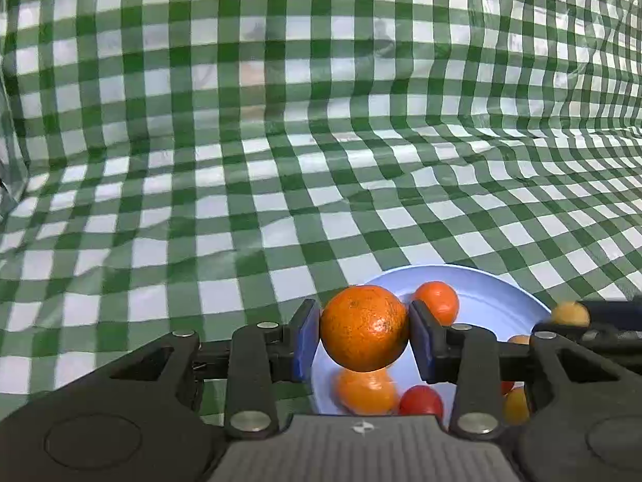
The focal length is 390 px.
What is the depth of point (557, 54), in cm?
61.2
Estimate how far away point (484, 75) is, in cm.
58.2
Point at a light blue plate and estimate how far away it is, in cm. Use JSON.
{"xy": [493, 303], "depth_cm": 30.7}
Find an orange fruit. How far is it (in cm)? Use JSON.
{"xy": [364, 324], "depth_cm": 13.7}
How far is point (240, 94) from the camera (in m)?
0.459
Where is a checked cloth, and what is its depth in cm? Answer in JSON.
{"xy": [257, 90], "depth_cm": 46.6}
